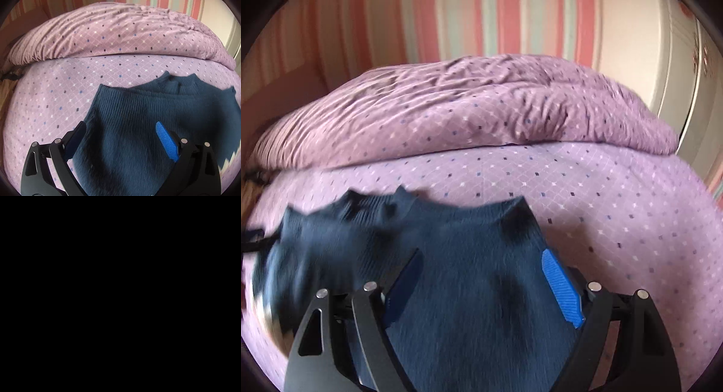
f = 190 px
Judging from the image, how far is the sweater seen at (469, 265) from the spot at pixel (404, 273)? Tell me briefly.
Straight line: 9.0 centimetres.
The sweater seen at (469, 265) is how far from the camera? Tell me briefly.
Estimated at 16.7 centimetres.
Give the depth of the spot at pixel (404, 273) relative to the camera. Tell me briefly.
Around 8.5 centimetres.
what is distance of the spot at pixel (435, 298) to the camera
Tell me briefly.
About 14.8 centimetres.
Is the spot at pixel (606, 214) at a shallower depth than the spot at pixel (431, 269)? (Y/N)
N
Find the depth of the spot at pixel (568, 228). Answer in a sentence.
It's about 24.2 centimetres away.
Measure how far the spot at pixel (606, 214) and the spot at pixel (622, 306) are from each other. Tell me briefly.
23.6 centimetres
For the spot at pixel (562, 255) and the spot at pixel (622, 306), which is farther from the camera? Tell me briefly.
The spot at pixel (562, 255), I'd say.
